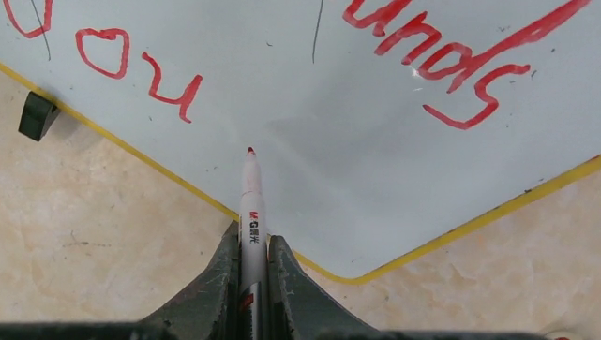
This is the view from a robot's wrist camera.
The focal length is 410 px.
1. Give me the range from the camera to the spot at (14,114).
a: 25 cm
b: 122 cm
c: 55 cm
a
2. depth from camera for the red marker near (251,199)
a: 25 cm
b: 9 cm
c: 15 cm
c
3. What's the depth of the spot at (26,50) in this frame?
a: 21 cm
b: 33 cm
a
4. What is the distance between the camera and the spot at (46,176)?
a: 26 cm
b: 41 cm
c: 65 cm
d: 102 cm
a
